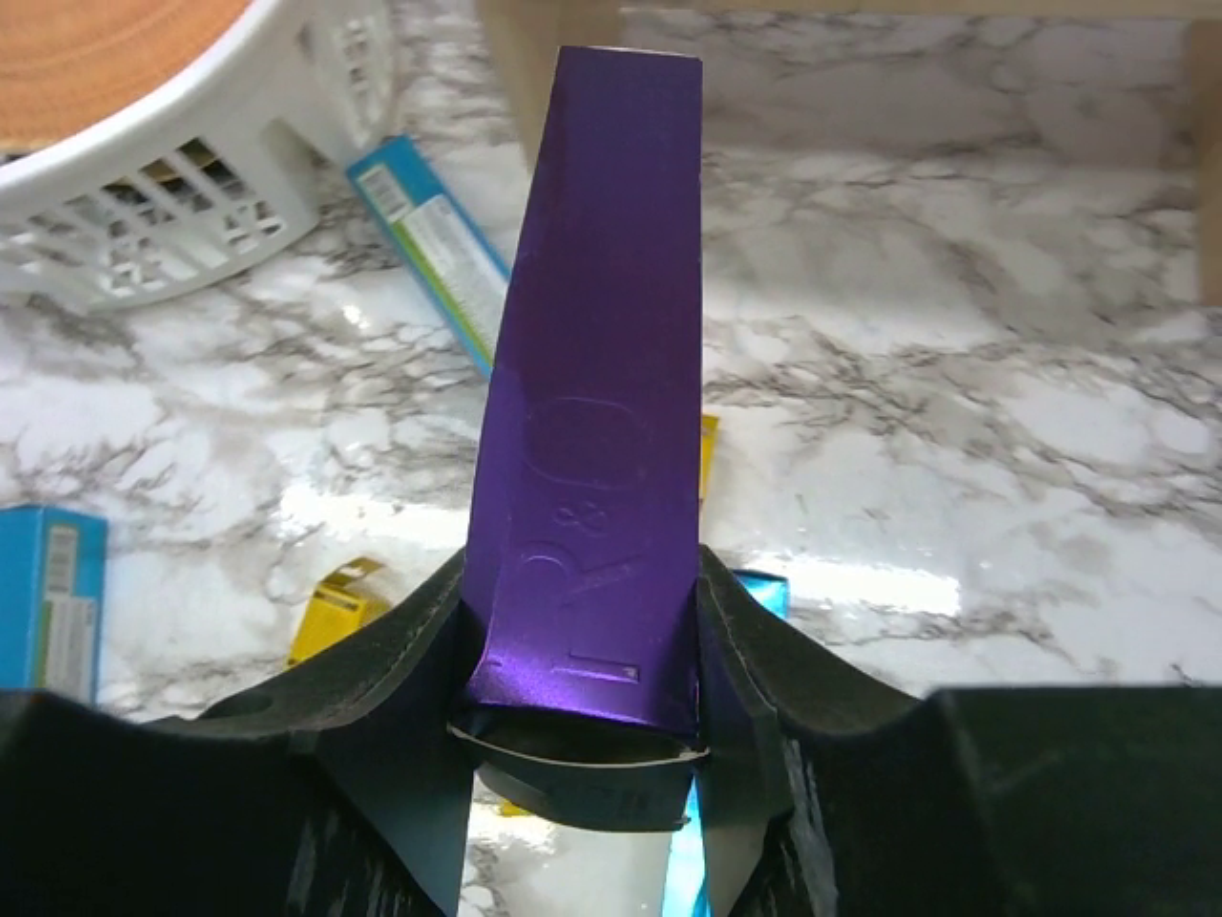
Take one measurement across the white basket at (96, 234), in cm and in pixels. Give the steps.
Actual span: about 29.0 cm
Edge pixels: (18, 289), (392, 42)
Span in the image = sqrt((392 - 18)^2 + (289 - 42)^2) = 448 px
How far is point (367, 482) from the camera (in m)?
0.462
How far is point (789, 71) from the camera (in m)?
0.506
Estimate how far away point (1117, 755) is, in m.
0.032
